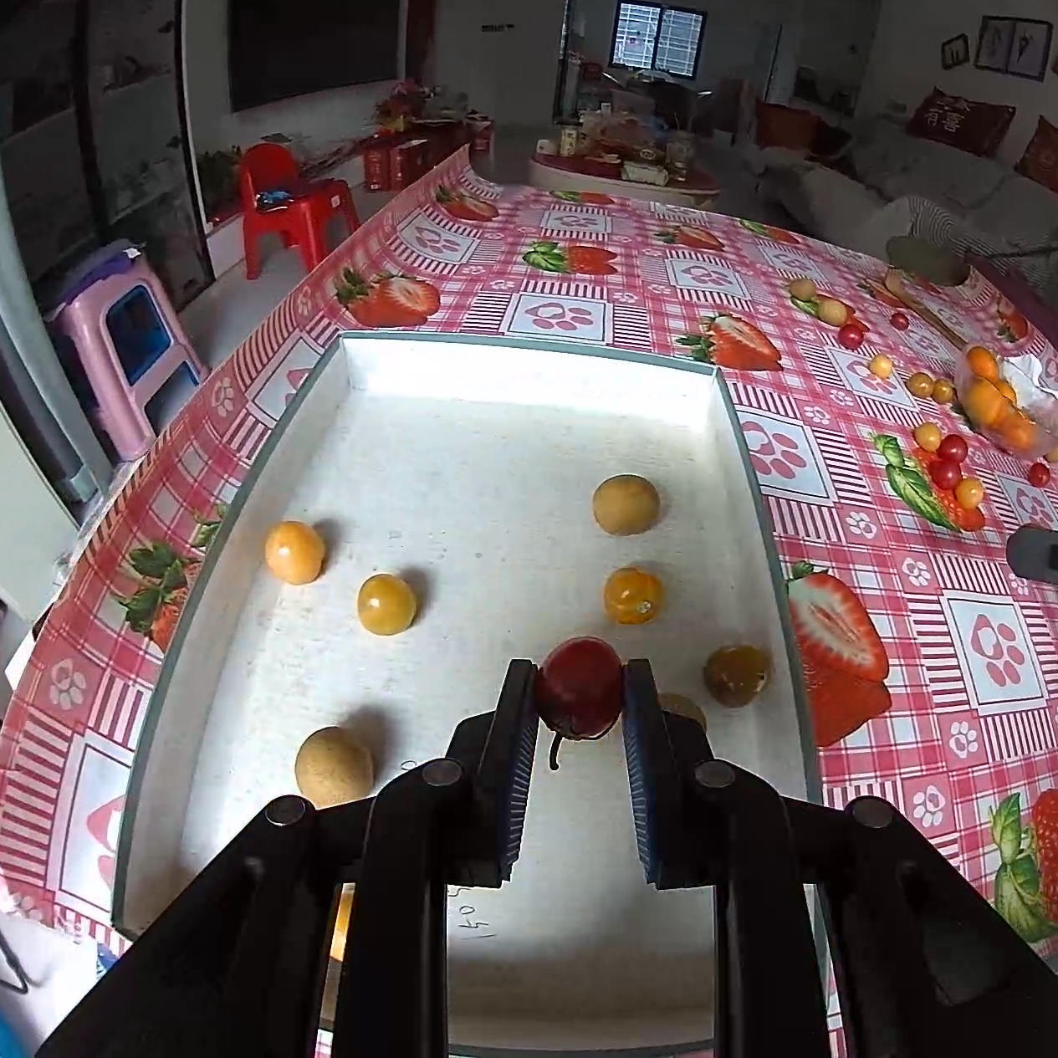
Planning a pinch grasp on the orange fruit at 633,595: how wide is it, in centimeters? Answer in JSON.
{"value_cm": 2.2}
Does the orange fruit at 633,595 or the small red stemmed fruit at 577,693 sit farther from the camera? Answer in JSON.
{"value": "orange fruit"}
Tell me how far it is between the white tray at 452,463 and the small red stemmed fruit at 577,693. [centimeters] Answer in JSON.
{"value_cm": 15.4}
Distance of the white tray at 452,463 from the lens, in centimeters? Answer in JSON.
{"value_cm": 23.6}
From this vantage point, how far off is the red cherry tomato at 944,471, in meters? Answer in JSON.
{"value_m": 0.272}
